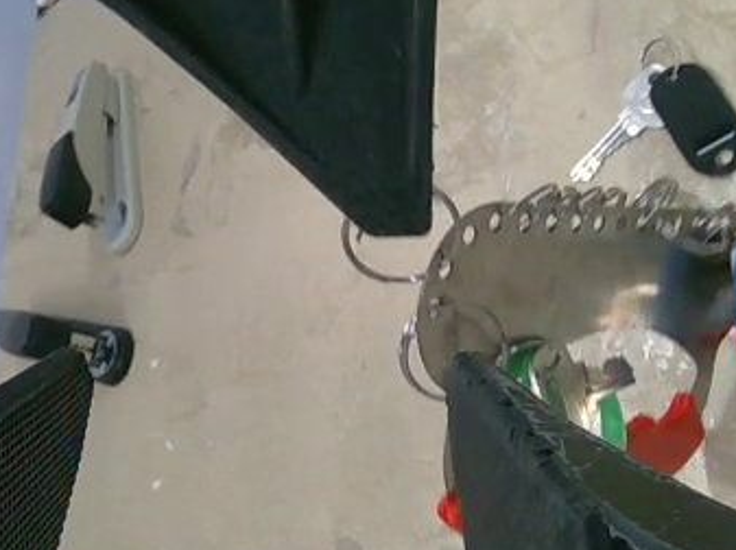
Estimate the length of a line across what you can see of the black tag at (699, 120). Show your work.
Real size: about 2.2 cm
Edges: (672, 139), (728, 102)
Apparent size = sqrt((728 - 672)^2 + (139 - 102)^2) = 67 px
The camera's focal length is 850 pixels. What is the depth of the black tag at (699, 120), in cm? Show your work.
Distance from the camera = focal length * real size / apparent size = 850 * 2.2 / 67 = 27.9 cm
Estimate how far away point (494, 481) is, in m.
0.112
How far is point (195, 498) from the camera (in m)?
0.439
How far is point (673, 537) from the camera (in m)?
0.071
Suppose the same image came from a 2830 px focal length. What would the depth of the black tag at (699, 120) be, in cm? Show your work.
Distance from the camera = focal length * real size / apparent size = 2830 * 2.2 / 67 = 92.9 cm
